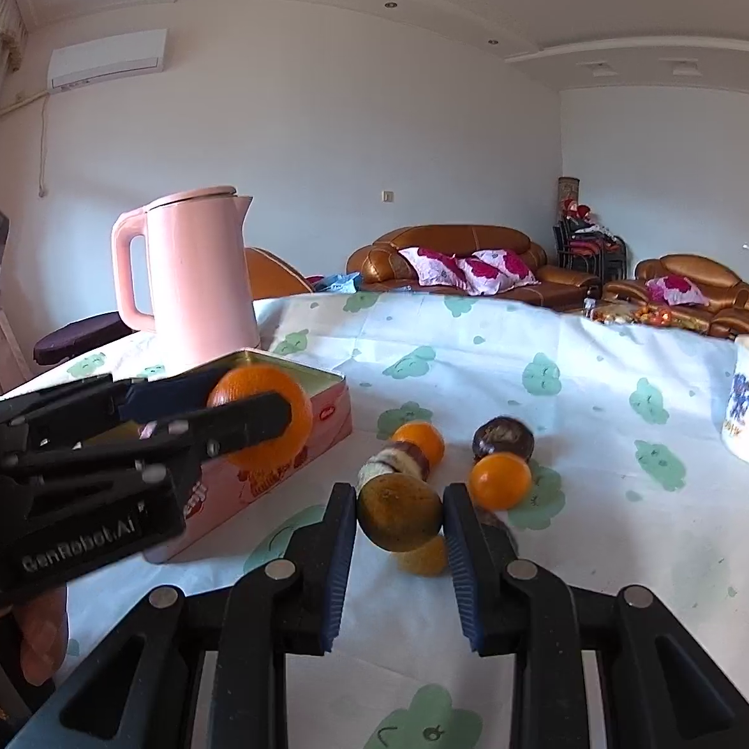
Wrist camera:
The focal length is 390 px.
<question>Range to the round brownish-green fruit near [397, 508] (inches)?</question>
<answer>4.4 in</answer>
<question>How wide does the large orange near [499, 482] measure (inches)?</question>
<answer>1.5 in</answer>
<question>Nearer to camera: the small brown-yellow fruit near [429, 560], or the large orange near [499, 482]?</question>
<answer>the small brown-yellow fruit</answer>
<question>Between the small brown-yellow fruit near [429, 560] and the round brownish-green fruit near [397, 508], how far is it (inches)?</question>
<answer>3.2 in</answer>
